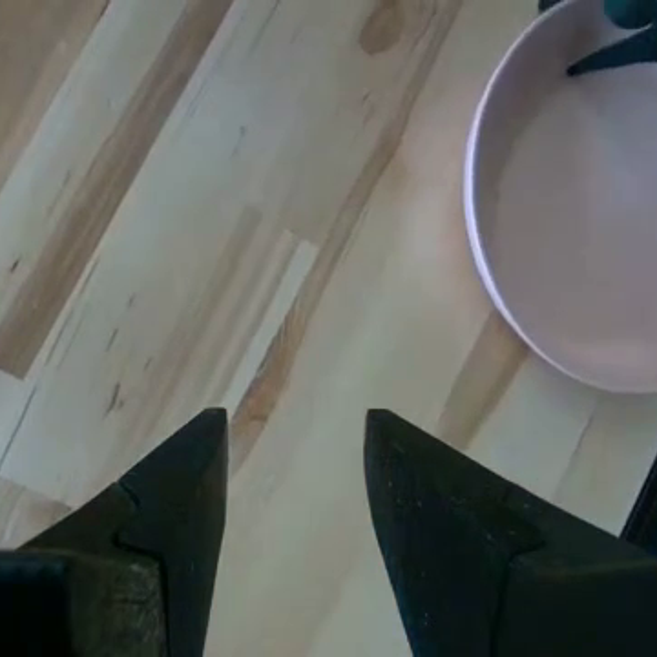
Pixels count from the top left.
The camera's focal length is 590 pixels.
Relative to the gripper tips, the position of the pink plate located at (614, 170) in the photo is higher.
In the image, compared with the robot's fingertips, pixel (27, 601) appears lower.
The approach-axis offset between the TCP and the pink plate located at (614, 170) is 0.22 meters.
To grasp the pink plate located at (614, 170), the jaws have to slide right.
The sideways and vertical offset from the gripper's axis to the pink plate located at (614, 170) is 0.18 meters right and 0.03 meters up.
